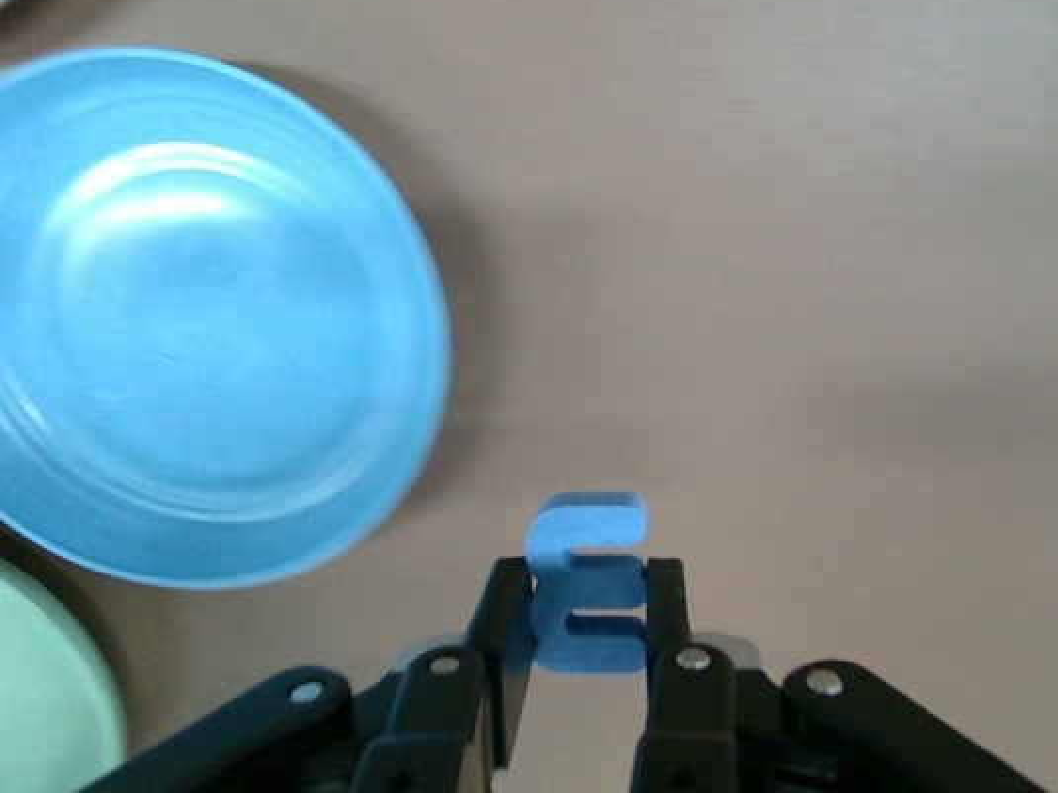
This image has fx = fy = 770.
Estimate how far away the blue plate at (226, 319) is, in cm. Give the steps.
Actual span ≈ 19.4 cm
Opposite edges: (225, 66), (225, 586)
Span in pixels = 586 − 66 = 520 px
Depth = focal length × actual span ÷ span in pixels = 770 × 19.4 ÷ 520 = 28.7 cm
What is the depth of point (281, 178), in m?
0.278
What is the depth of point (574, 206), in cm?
29.2
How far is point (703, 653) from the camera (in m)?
0.117
